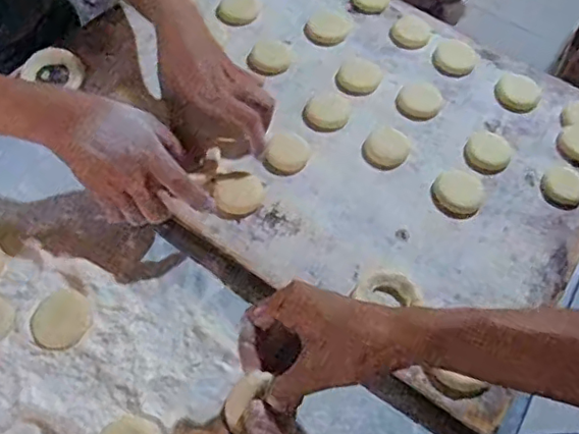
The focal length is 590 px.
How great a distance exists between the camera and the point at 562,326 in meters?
0.404

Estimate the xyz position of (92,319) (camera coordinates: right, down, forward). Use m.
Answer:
(-0.174, 0.089, 0.527)

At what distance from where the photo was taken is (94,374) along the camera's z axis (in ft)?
1.659

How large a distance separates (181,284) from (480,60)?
43.8 cm

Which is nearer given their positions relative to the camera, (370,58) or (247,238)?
(247,238)

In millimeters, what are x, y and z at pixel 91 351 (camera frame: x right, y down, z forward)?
(-169, 114, 514)

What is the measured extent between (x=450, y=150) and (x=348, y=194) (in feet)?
0.404

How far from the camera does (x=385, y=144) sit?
0.622 m

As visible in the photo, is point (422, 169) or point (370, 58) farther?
point (370, 58)

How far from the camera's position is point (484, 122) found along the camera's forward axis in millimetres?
647

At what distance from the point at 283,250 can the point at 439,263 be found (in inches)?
5.77

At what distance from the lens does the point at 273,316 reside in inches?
17.41

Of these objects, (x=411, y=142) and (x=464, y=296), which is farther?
(x=411, y=142)

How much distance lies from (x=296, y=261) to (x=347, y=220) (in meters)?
0.067

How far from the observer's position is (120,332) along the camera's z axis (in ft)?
1.703

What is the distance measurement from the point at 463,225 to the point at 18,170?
455 mm

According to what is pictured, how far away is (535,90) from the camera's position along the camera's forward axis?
67.1cm

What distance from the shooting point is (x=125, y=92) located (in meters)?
0.651

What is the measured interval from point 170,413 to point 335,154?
0.291 m

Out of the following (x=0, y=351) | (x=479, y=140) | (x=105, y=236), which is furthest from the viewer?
(x=479, y=140)

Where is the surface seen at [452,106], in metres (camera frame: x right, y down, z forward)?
(0.182, -0.124, 0.655)

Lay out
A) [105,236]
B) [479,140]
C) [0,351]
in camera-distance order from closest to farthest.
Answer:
[0,351] < [105,236] < [479,140]

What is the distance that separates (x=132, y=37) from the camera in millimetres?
678
